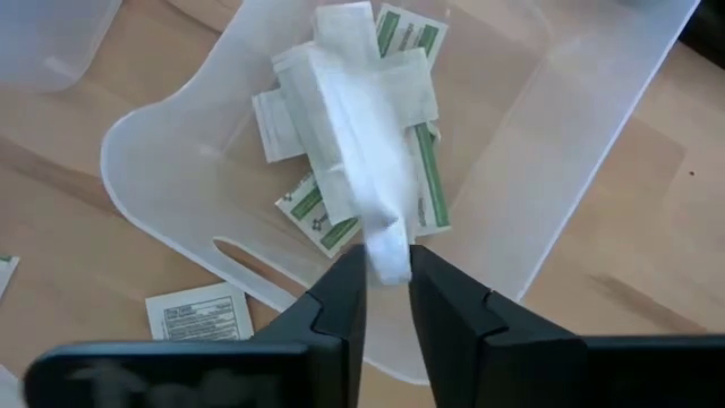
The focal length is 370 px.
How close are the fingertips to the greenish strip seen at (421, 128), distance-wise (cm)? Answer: Distance is 9.2 cm.
